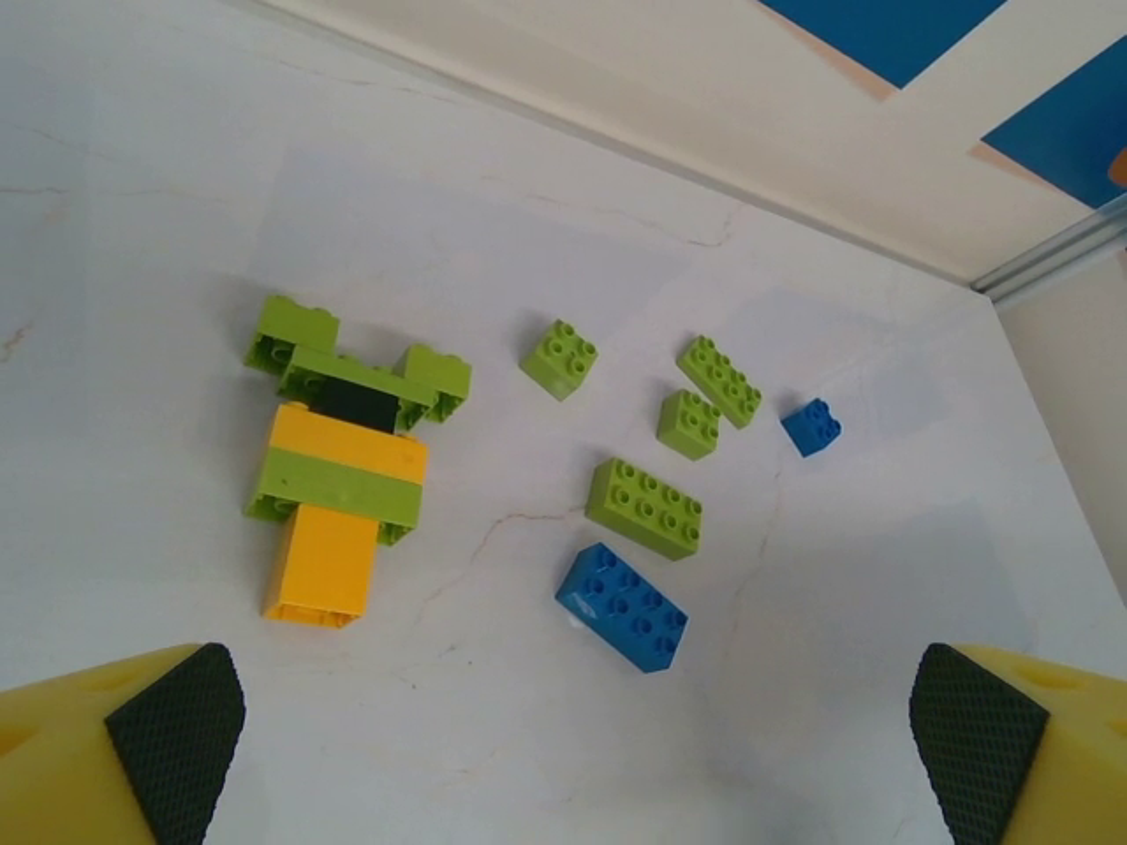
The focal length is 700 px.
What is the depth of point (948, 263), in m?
0.81
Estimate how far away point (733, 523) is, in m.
0.43
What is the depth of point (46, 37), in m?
0.32
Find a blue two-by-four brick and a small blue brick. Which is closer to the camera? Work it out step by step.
Blue two-by-four brick: pixel (620, 608), depth ~ 33.7 cm
Small blue brick: pixel (810, 428), depth ~ 48.7 cm
Compare the depths: 33.7 < 48.7
Answer: blue two-by-four brick
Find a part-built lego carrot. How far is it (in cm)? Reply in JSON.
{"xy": [344, 465], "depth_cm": 27.6}
